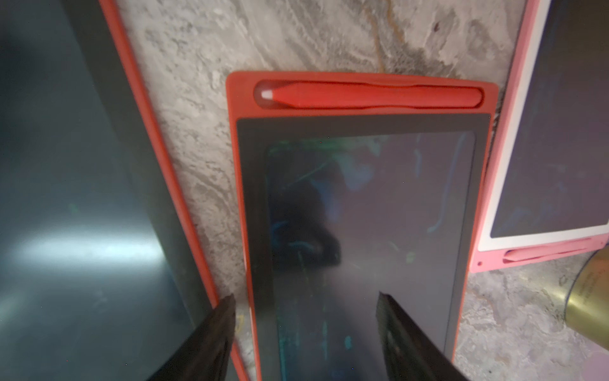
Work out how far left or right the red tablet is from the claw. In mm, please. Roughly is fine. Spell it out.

right by twenty-nine millimetres

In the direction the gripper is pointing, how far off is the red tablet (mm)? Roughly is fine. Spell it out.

twenty-nine millimetres

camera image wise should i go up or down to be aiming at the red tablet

up

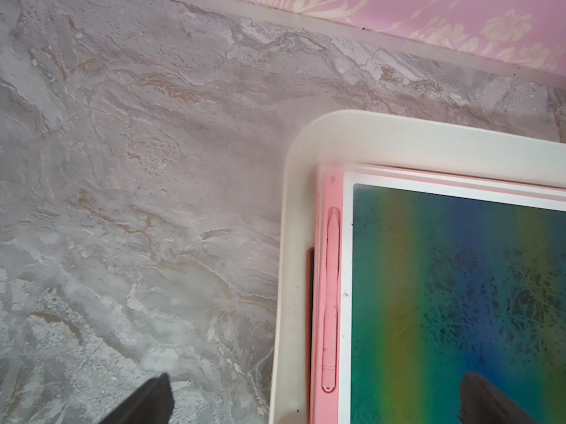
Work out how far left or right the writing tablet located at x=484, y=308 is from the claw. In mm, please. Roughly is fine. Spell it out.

right by one hundred forty-four millimetres

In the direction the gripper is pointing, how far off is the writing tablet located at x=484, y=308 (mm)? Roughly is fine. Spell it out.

one hundred thirty-four millimetres

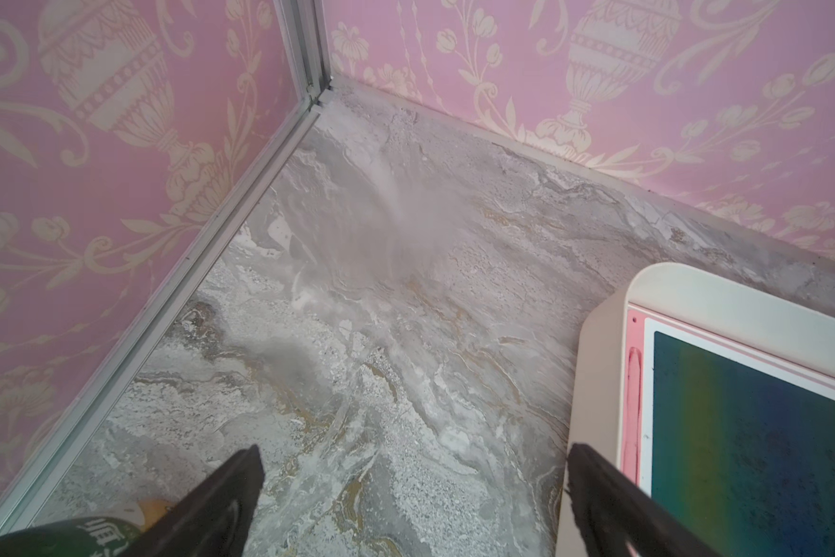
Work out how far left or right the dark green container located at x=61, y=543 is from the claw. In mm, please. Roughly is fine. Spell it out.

left by one hundred forty-seven millimetres

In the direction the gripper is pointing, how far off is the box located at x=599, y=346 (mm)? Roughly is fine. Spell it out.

one hundred thirty-five millimetres

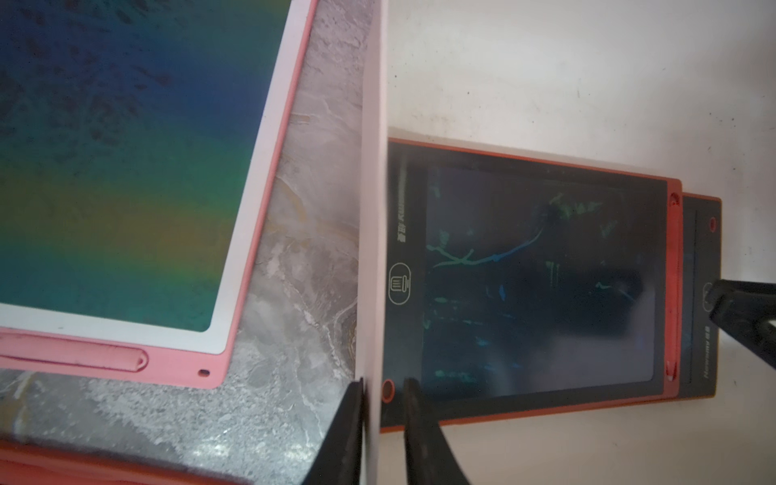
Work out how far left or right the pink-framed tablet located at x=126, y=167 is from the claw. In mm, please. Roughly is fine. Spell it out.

left by one hundred sixteen millimetres

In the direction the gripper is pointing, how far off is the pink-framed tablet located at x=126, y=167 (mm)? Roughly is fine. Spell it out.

sixty millimetres

